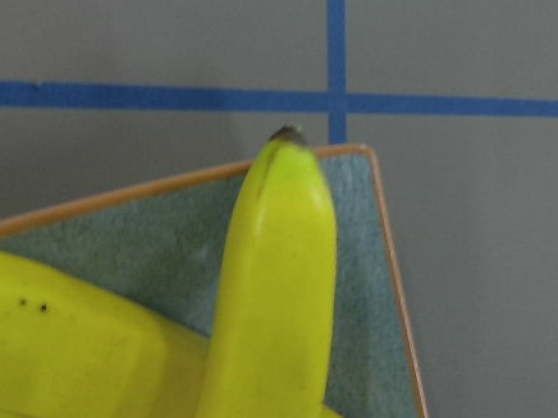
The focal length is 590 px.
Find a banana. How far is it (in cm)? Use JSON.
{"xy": [270, 344], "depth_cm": 15.4}
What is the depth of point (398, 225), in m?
0.308
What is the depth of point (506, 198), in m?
0.340
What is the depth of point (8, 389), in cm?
15.4
